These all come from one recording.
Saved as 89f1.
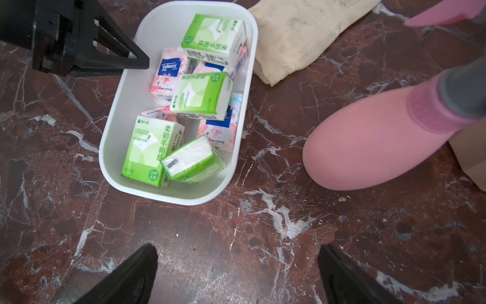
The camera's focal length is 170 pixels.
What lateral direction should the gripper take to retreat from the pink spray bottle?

left

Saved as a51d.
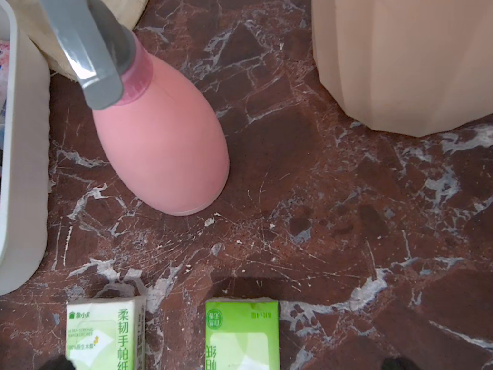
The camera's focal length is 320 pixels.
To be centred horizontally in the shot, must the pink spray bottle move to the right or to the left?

right

